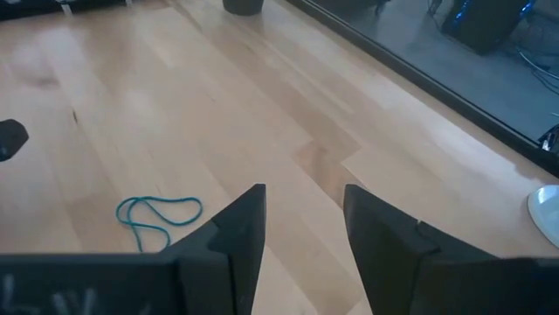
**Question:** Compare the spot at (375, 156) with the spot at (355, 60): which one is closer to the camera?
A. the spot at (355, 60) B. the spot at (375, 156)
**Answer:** B.

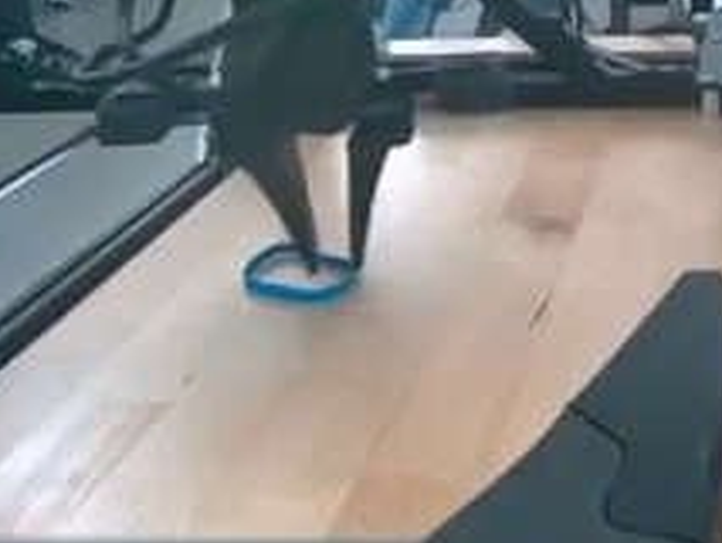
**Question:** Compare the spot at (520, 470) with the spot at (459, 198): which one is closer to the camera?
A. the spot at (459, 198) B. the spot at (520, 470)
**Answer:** B.

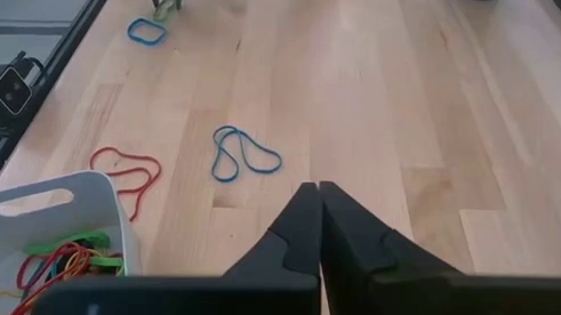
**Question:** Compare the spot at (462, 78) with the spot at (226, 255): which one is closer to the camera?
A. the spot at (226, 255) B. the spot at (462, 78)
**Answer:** A.

